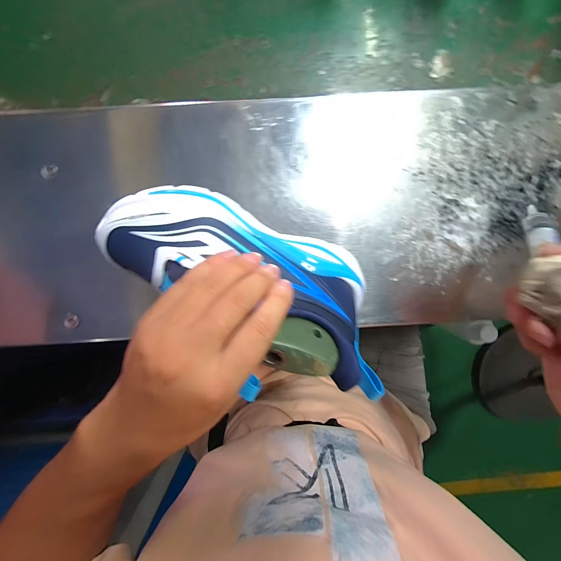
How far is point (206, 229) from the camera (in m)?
0.163
